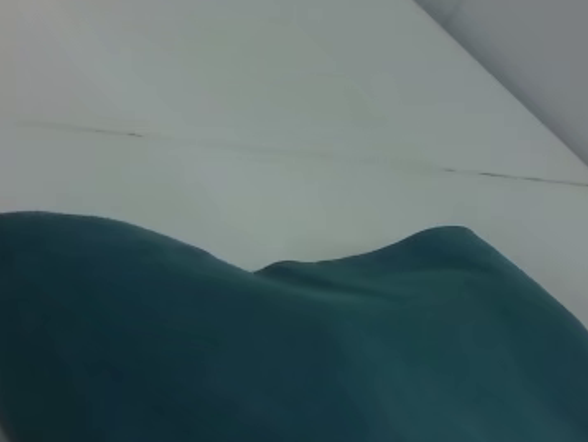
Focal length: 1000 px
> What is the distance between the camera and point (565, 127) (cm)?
80.4 centimeters.
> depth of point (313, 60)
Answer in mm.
611 millimeters.
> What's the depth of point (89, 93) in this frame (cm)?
41.5 centimeters.
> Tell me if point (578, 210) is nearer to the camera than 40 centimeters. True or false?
False.
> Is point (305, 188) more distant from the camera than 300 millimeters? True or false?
True.
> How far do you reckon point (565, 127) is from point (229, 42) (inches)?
13.8 inches.
